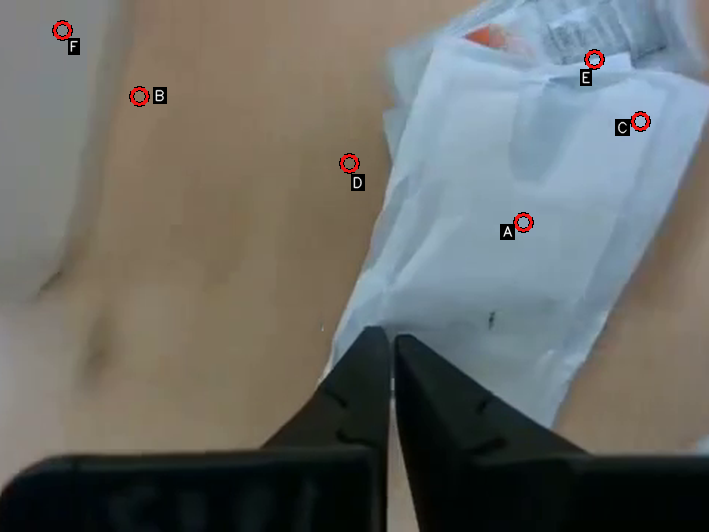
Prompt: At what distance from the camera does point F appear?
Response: 111 millimetres.

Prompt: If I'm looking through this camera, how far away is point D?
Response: 109 millimetres.

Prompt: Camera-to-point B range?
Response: 112 millimetres.

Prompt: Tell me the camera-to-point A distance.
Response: 102 millimetres.

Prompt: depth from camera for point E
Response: 97 millimetres.

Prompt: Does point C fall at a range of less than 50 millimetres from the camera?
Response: No.

